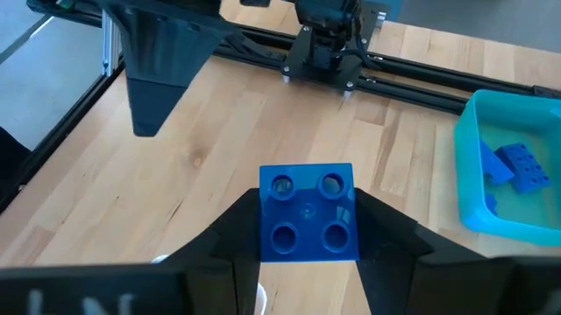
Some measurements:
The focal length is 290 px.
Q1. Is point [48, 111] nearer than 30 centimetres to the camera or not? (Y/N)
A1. N

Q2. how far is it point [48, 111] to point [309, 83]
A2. 50.5 centimetres

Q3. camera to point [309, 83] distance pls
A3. 48.7 centimetres

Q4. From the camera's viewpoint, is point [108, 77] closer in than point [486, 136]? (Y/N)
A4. N

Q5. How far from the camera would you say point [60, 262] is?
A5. 36.0 centimetres

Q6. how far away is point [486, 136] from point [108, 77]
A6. 63.1 centimetres

